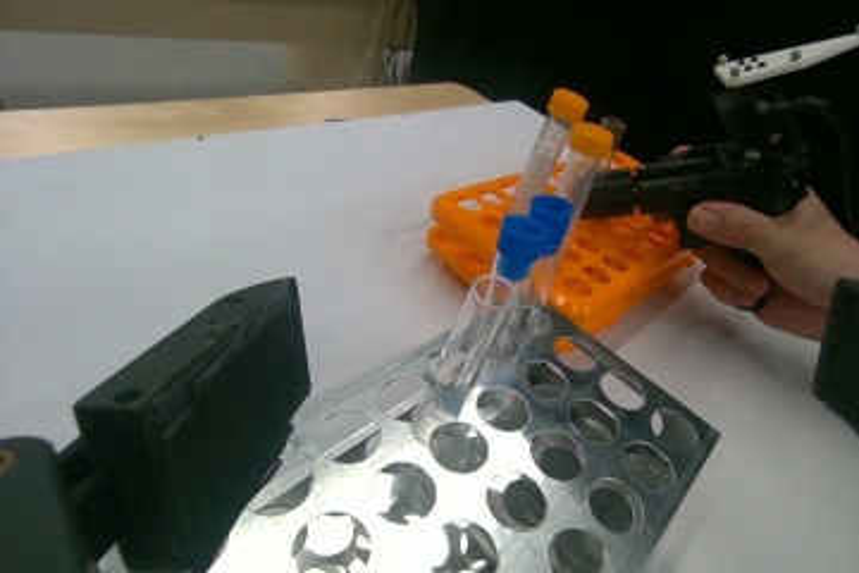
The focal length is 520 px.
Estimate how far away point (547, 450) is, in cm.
16.9
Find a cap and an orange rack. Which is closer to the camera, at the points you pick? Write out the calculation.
Cap: at (526, 232), depth: about 17.9 cm
Orange rack: at (623, 256), depth: about 34.6 cm
Compare the depths: 17.9 < 34.6
Closer to the camera: cap
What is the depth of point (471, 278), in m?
0.324
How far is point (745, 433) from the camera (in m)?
0.311
